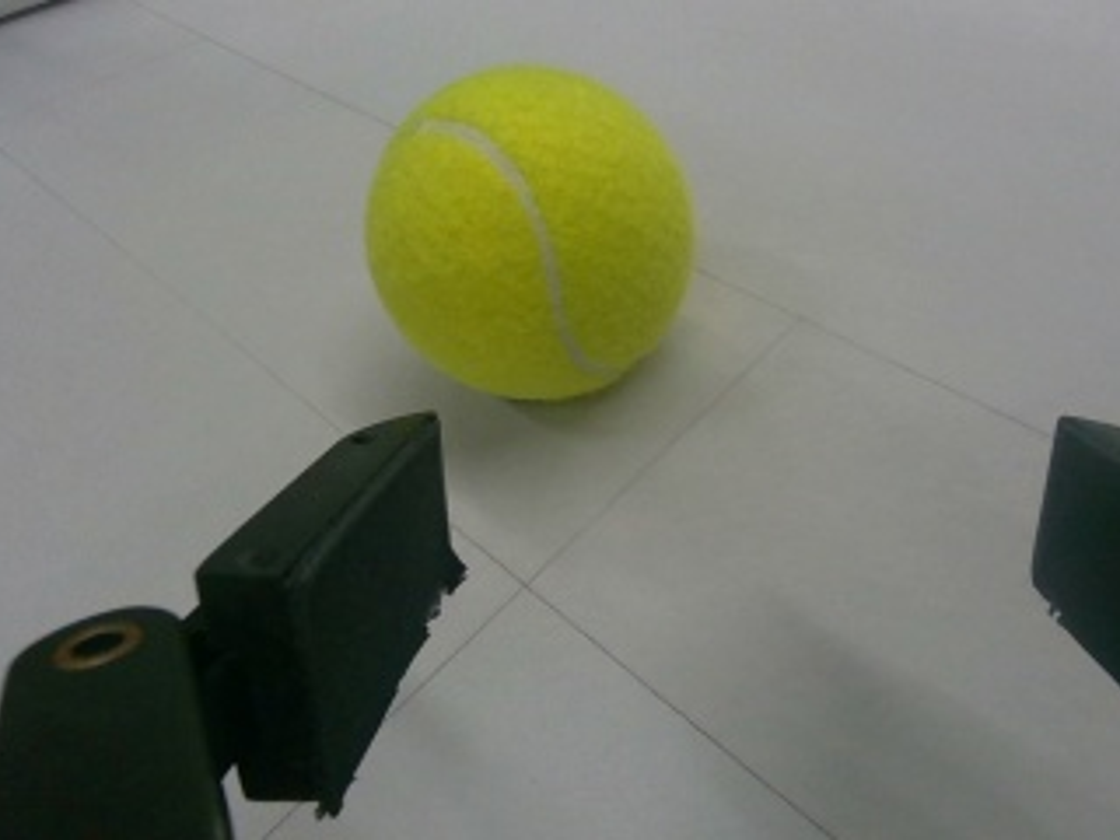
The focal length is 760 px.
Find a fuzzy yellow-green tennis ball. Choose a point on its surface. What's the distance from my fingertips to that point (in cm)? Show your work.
Where the fingertips would meet: pixel (730, 463), depth ≈ 11.2 cm
Fuzzy yellow-green tennis ball: pixel (530, 208), depth ≈ 13.0 cm
Forward = object depth − fingertip depth = 13.0 − 11.2 = 1.8 cm
Right of the fingertips ≈ -3.3 cm
Down from the fingertips ≈ -4.3 cm
Distance = √(forward² + right² + down²) = √(1.8² + (-3.3)² + (-4.3)²) = 5.7 cm
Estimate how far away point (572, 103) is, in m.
0.14
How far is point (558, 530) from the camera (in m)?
0.15
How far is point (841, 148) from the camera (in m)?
0.24
